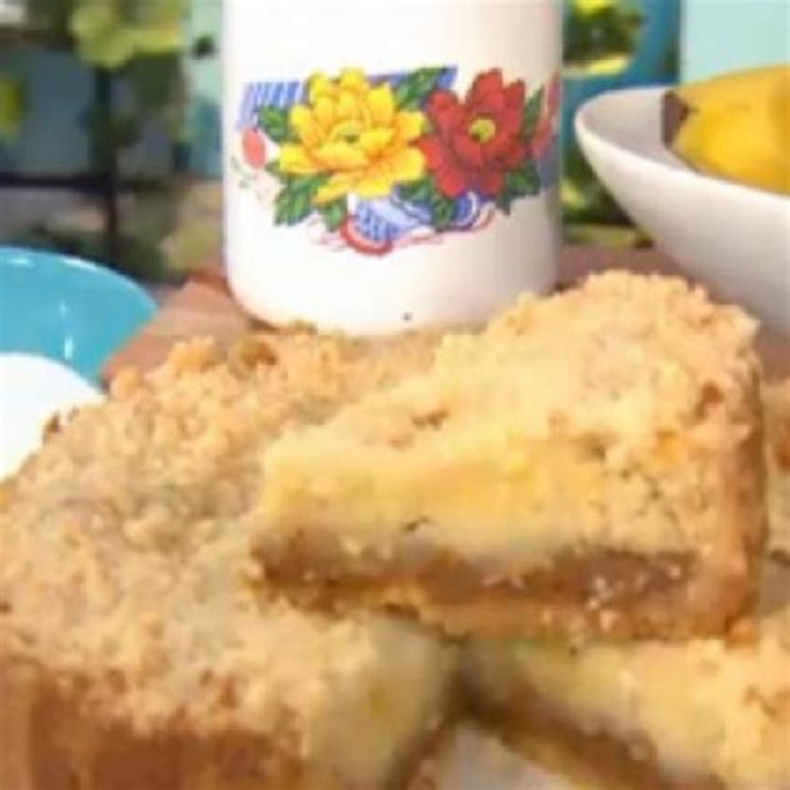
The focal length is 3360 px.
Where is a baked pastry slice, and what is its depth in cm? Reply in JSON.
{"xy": [542, 474], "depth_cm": 71.2}
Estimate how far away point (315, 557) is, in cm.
72.0
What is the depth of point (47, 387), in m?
0.886
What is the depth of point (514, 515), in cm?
71.6
